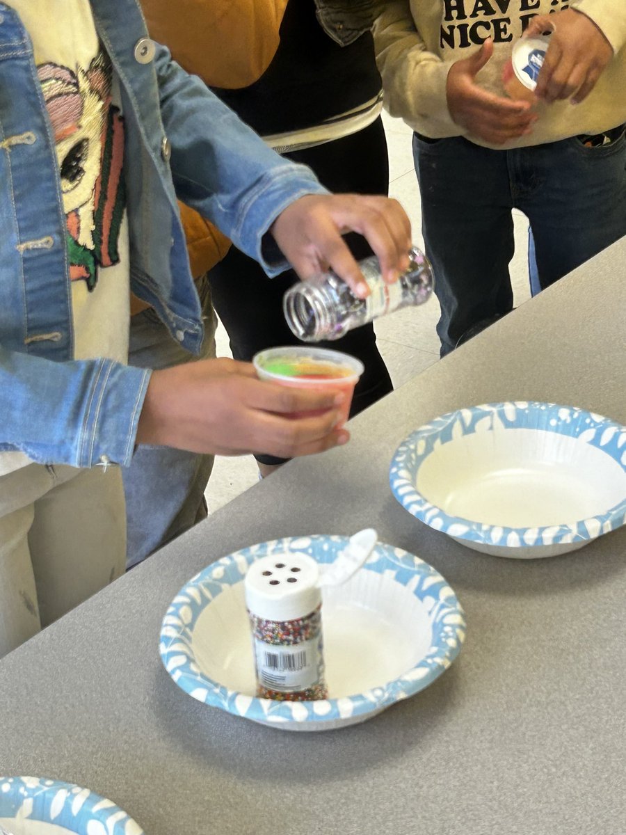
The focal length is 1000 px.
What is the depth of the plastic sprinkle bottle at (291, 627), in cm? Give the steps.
Edge pixels: (281, 554), (289, 701)
Physical size ≈ 9.2 cm
Apparent size = sqrt((289 - 281)^2 + (701 - 554)^2) = 147 px
Distance = focal length * physical size / apparent size = 1000 * 9.2 / 147 = 62.6 cm
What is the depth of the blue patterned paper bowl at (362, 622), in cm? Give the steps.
Edge pixels: (160, 633), (466, 633)
Physical size ≈ 22.3 cm
Apparent size = 466 - 160 = 306 px
Distance = focal length * physical size / apparent size = 1000 * 22.3 / 306 = 72.9 cm
